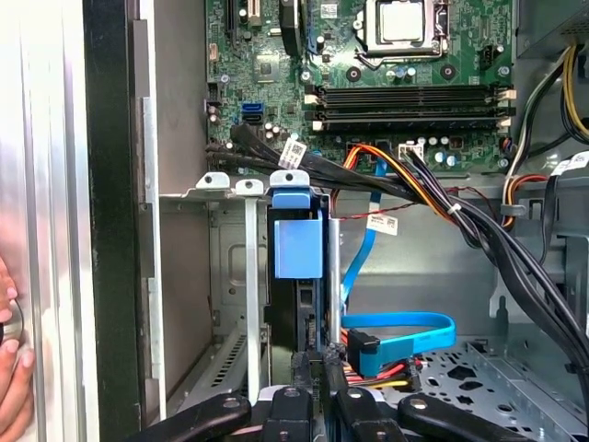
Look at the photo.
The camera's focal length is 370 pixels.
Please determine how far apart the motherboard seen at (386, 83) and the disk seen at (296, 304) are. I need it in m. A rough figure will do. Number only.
0.21
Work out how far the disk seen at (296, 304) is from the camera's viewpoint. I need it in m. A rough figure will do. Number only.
0.17
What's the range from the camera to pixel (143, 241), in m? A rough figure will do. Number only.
0.15
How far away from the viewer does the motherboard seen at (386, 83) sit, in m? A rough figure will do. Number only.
0.29
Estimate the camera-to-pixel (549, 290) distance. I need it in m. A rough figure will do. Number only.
0.20
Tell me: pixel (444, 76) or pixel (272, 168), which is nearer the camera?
pixel (272, 168)
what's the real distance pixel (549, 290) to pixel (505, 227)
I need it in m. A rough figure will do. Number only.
0.07
